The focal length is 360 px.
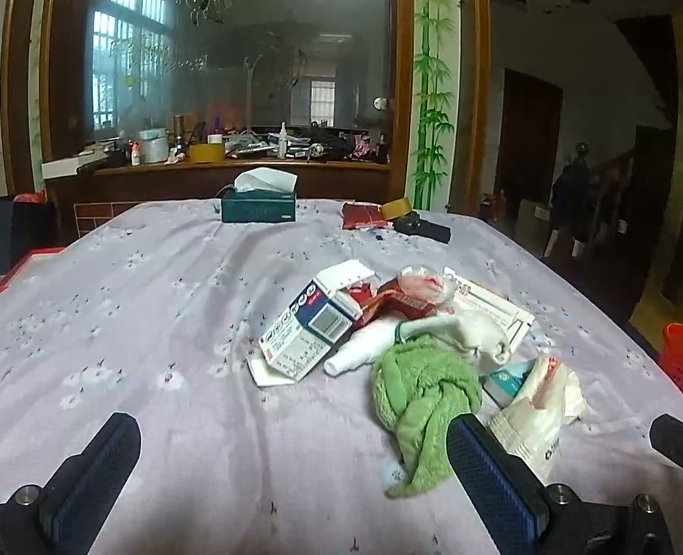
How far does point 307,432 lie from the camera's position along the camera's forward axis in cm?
23.2

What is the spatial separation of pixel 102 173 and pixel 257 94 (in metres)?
0.579

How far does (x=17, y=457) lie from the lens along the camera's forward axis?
6.02 inches

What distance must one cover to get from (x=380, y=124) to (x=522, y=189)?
13.697ft

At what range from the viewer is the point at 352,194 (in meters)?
1.080

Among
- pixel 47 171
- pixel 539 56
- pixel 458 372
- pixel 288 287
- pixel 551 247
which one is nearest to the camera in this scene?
pixel 458 372

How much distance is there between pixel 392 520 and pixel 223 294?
30.4 centimetres

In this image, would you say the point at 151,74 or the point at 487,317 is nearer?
the point at 487,317

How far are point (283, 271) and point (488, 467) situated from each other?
41.8 centimetres

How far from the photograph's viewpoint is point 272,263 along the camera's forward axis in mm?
500

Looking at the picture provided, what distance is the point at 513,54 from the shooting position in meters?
3.851

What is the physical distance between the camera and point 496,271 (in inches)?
21.93

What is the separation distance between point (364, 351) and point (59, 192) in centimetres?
130.5

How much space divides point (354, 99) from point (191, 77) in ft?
1.865

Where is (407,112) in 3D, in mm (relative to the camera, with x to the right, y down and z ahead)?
(212, -503, 1014)

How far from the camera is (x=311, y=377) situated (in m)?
0.289

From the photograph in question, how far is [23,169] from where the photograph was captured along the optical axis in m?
1.001

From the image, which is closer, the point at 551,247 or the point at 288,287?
the point at 288,287

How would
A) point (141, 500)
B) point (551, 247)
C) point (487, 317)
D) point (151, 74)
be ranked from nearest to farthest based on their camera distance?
1. point (141, 500)
2. point (487, 317)
3. point (151, 74)
4. point (551, 247)

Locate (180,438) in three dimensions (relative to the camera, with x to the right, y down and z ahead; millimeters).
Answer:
(-107, 108, 208)

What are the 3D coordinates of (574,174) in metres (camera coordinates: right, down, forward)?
(2.025, -0.919, 2.555)

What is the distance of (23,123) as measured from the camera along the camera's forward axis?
93.5cm

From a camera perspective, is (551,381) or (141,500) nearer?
(141,500)
